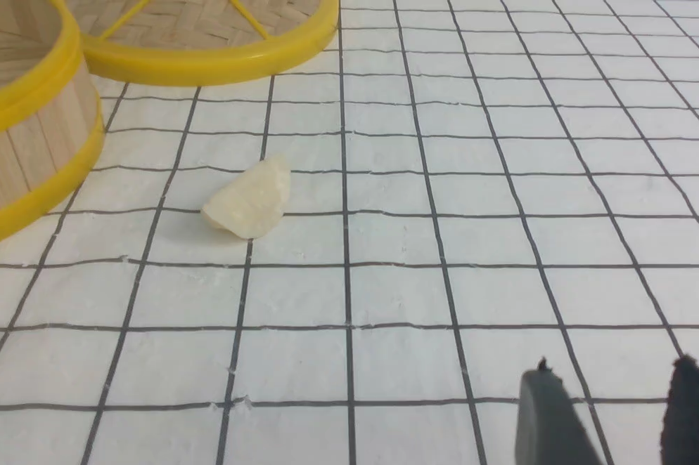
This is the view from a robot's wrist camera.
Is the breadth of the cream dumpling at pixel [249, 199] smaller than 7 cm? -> yes
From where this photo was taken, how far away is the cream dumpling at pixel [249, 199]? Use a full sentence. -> The z-distance from the camera to the cream dumpling at pixel [249, 199] is 12.6 in.
